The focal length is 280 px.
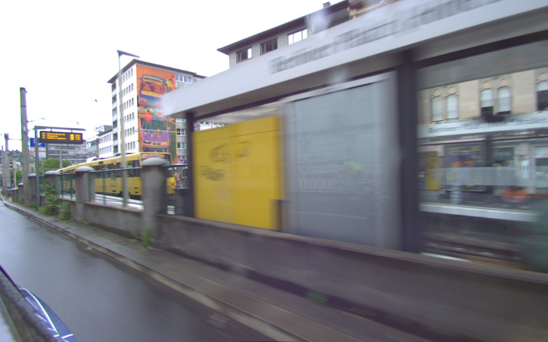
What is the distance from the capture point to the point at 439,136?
101 inches

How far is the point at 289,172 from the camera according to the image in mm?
3581

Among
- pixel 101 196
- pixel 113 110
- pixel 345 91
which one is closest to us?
pixel 345 91

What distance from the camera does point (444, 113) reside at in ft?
8.11

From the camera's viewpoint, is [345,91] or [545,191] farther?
[345,91]

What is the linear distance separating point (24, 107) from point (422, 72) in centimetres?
2066

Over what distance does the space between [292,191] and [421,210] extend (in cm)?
146

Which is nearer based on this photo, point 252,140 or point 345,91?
point 345,91

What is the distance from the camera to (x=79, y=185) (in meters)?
8.24

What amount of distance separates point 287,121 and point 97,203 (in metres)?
6.78

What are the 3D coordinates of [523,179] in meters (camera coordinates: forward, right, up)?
(2.25, 2.00, -0.07)

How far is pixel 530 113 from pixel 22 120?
2135cm

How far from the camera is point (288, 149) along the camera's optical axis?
144 inches

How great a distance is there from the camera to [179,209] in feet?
56.1

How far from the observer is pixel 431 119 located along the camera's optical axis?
8.50 ft

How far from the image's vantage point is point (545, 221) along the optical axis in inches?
91.6

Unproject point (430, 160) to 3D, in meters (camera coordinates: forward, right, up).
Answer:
(2.61, 1.47, 0.08)

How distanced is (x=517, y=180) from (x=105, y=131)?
90993mm

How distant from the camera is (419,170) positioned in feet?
8.72

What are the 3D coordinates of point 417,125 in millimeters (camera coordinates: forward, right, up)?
(2655, 1380, 403)

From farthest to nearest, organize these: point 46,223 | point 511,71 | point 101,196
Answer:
point 46,223
point 101,196
point 511,71

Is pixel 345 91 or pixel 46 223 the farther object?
pixel 46 223

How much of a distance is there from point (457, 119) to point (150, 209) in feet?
28.6
